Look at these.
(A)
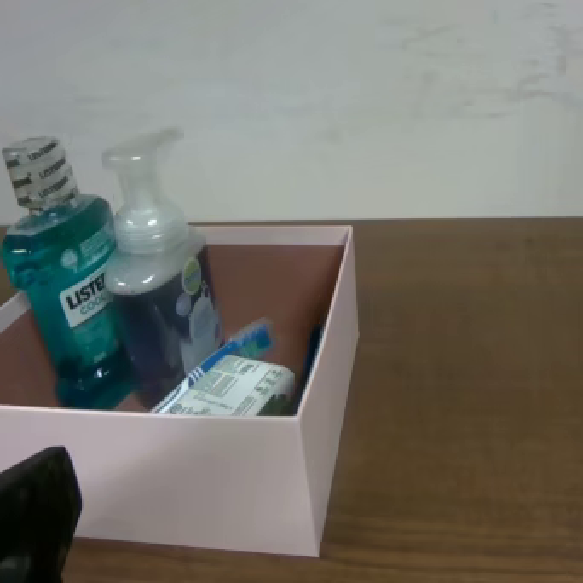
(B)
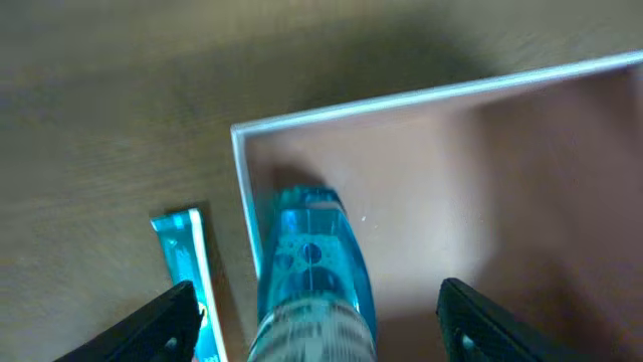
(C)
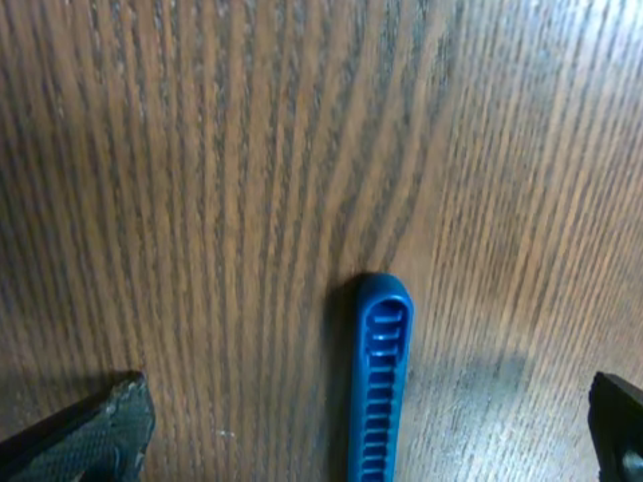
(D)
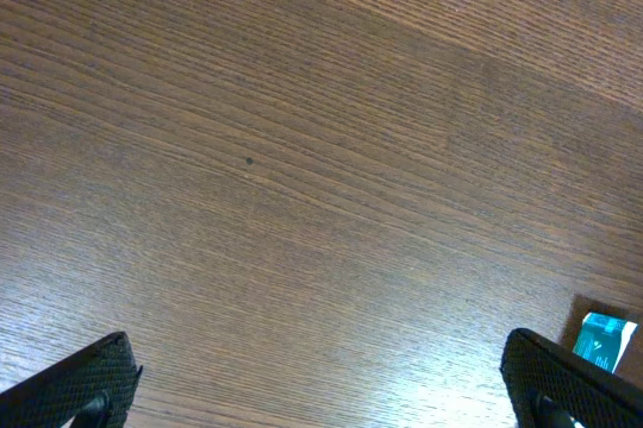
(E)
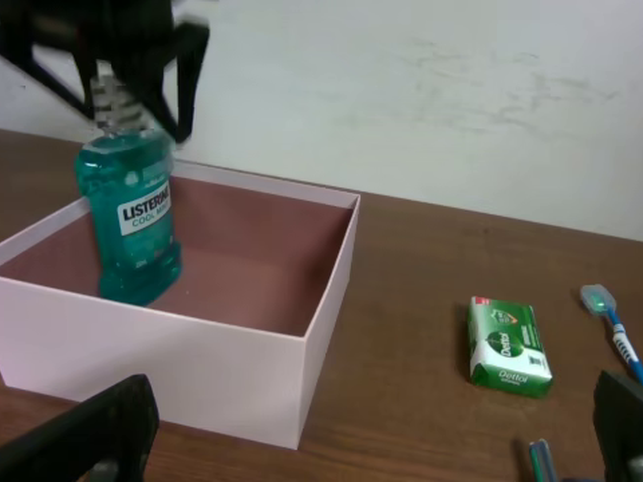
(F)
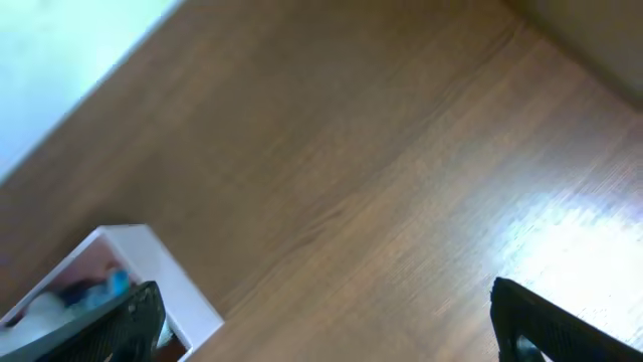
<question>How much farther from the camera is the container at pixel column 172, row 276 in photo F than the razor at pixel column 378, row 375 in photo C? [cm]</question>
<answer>35.1 cm.</answer>
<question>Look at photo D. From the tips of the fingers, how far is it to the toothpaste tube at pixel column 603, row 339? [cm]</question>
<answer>22.1 cm.</answer>
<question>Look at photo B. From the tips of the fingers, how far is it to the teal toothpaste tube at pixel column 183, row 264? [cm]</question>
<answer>16.6 cm.</answer>
